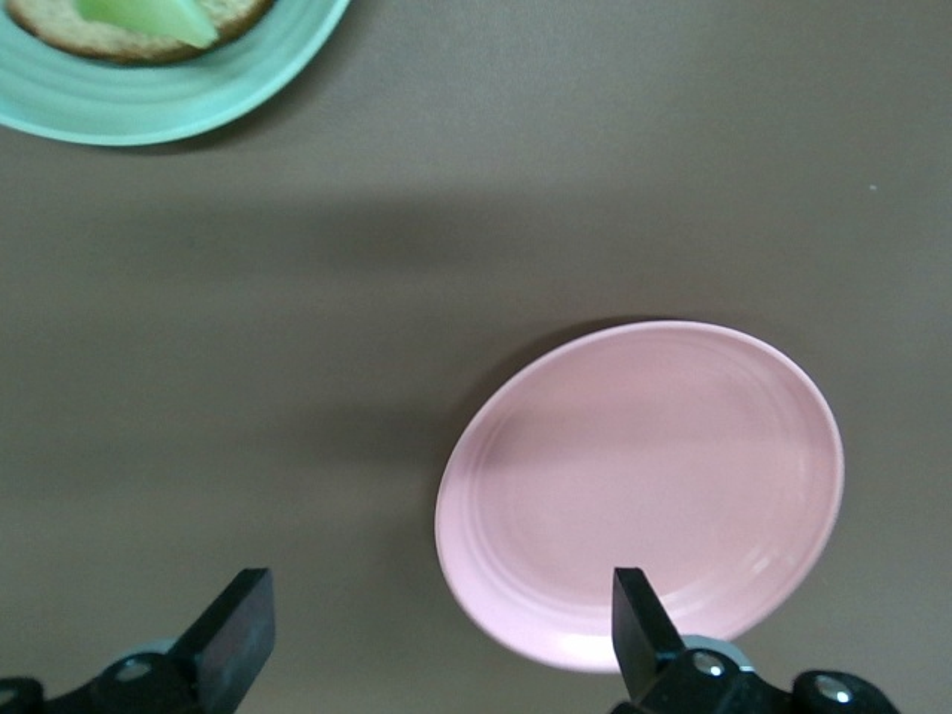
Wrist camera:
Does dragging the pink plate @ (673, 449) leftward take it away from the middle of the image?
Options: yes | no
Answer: no
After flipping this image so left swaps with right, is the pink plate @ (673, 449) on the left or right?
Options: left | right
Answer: left
